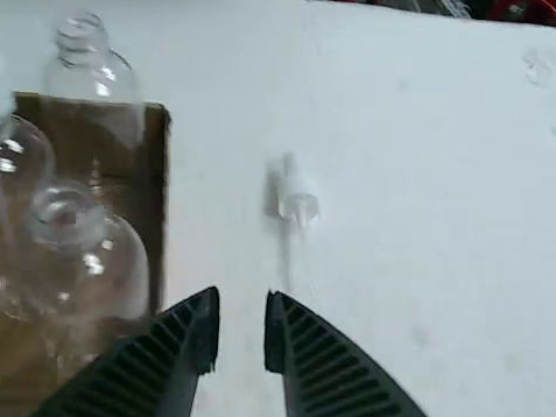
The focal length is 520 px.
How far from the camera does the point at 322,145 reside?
0.356 meters

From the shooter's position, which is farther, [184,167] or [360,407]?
[184,167]

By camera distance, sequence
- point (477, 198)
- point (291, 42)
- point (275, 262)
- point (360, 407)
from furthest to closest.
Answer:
point (291, 42), point (477, 198), point (275, 262), point (360, 407)

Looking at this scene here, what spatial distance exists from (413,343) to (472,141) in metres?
0.174

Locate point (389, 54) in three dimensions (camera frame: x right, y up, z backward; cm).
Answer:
(9.0, 12.5, -43.7)

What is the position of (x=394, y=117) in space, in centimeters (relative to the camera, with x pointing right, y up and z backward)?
(8.4, 6.6, -38.7)

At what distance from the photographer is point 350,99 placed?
0.392 metres

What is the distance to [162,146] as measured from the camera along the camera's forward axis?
291 millimetres

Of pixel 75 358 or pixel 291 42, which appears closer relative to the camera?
pixel 75 358

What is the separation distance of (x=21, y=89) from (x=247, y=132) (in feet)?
0.492

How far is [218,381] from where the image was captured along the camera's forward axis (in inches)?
9.39

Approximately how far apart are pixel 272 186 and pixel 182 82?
0.111 metres

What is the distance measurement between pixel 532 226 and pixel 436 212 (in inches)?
2.45

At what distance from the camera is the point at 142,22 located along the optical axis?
1.348 ft

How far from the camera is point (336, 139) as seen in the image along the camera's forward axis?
0.362 m

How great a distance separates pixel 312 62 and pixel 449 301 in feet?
0.699

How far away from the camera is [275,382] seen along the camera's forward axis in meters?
0.245

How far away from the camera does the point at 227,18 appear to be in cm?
43.4

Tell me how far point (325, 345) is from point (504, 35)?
1.489 feet

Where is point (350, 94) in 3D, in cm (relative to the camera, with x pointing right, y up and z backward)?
(5.3, 8.4, -39.5)

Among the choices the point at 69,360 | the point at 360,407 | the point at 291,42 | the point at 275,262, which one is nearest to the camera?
the point at 360,407

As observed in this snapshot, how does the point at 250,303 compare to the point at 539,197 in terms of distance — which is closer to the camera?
the point at 250,303

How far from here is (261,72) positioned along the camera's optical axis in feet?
1.297
